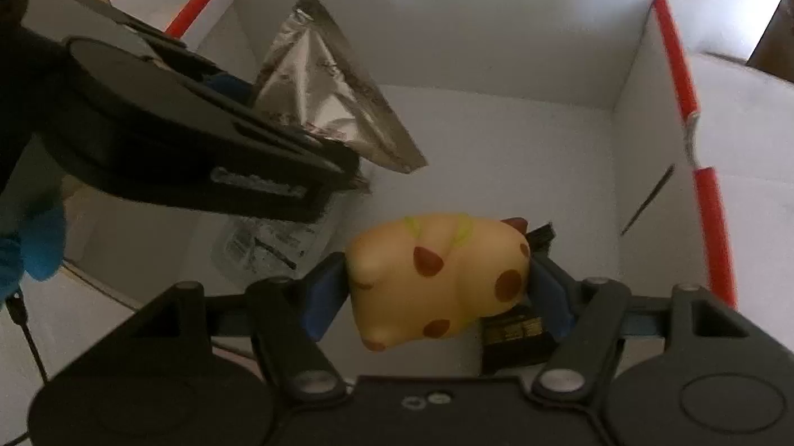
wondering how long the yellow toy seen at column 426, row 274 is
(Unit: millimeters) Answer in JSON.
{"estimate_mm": 57}
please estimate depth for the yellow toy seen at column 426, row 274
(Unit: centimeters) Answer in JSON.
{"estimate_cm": 12.3}
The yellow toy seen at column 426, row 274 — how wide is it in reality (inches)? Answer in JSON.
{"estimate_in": 1.6}
